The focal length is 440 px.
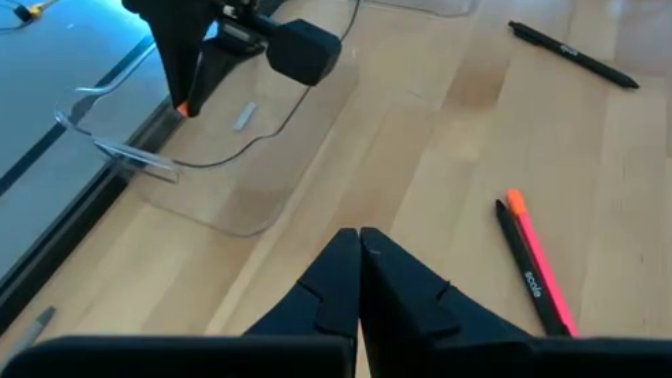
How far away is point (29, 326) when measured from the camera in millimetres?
327

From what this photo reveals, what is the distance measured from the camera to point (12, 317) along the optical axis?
33.4cm

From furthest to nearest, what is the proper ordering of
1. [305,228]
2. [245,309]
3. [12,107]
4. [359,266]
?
[12,107] > [305,228] > [245,309] > [359,266]

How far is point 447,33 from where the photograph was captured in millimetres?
497

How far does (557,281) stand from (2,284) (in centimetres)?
41.8

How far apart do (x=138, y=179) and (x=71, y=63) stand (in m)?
2.078

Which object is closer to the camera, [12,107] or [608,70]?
[608,70]

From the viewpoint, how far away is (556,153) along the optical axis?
0.385 metres

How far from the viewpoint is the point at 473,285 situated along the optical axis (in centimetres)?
32.2

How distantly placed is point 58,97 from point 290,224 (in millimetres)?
2030

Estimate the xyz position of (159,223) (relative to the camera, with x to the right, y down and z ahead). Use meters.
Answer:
(-0.153, 0.029, 0.378)

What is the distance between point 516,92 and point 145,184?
366 millimetres

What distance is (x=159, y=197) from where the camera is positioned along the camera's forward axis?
0.395 metres

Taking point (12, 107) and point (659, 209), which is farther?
point (12, 107)

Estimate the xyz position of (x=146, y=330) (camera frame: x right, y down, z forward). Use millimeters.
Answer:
(-139, 104, 322)

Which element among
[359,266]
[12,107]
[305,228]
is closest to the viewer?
[359,266]

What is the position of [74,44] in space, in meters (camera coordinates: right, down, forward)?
(-1.335, -0.739, 2.171)

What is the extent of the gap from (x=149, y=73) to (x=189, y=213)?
0.670ft

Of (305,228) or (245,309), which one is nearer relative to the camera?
(245,309)

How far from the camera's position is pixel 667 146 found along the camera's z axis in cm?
38.0

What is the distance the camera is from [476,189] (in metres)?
0.371

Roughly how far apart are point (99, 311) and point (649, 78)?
530mm

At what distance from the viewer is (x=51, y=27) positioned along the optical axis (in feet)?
7.477
